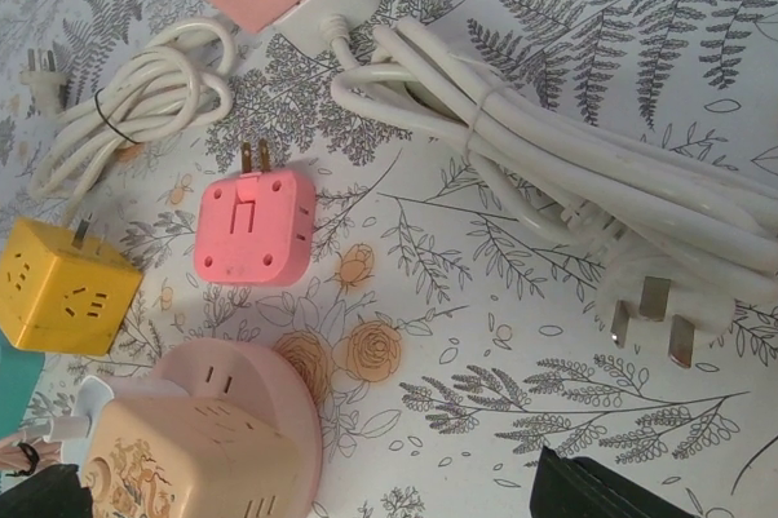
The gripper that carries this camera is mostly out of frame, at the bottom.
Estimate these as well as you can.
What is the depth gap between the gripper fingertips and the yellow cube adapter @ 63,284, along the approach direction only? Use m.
0.200 m in the pointing direction.

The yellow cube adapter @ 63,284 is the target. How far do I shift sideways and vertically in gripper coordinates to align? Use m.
Move the gripper 0.143 m to the left and 0.052 m down.

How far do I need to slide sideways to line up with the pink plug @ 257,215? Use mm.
Around 33 mm to the left.

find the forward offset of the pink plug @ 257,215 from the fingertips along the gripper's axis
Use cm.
Close to 18.8 cm.

